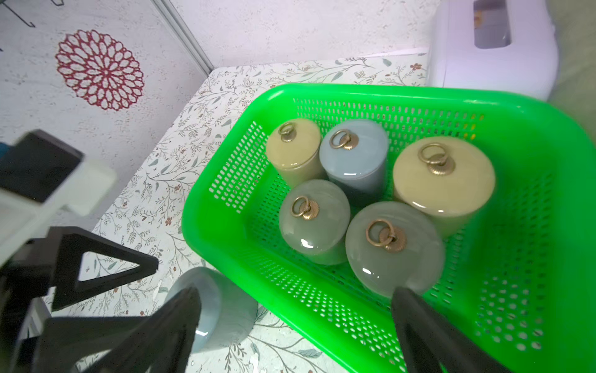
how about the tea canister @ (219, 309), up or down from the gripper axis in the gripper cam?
down

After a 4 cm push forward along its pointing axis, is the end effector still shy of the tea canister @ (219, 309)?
yes

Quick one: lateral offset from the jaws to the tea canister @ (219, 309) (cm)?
left 8.2 cm

